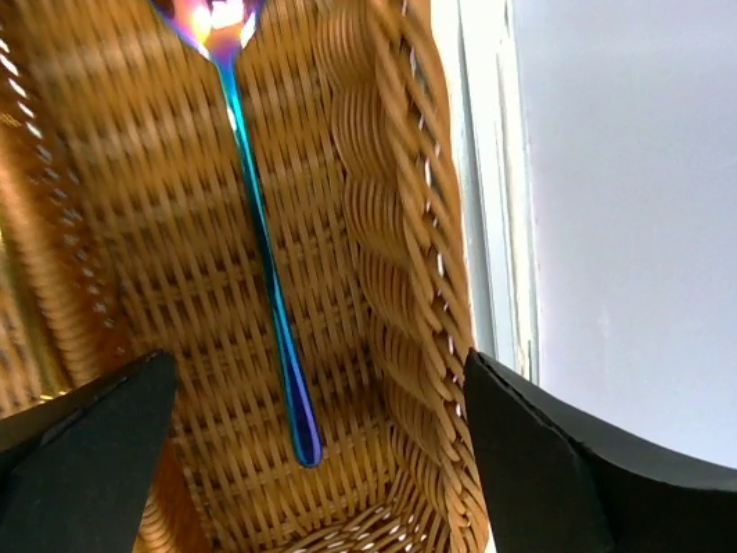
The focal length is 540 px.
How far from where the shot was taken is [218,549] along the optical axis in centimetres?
21.4

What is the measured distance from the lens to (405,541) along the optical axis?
214 millimetres

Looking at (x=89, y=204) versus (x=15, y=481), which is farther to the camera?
(x=89, y=204)

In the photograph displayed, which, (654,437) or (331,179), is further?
(654,437)

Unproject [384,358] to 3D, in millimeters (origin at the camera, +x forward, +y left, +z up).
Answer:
(206, -6, -31)

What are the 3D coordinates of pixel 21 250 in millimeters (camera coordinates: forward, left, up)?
(117, 78, 6)

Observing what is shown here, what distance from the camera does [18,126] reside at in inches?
4.83

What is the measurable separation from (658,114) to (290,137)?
0.422 ft

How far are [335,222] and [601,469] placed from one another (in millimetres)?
136

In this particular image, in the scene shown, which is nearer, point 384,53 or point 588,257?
point 384,53

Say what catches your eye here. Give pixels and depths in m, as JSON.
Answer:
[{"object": "white wall", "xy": [646, 169], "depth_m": 0.207}, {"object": "blue-handled spoon", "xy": [261, 239], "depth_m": 0.185}]

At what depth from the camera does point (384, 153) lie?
15.3 cm

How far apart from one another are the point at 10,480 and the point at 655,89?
0.21 metres

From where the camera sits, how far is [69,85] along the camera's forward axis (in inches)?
6.10

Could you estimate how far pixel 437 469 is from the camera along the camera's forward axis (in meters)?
0.19

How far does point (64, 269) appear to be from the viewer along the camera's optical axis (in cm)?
12.6

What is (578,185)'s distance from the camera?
240 mm

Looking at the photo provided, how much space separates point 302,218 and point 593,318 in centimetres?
14.9
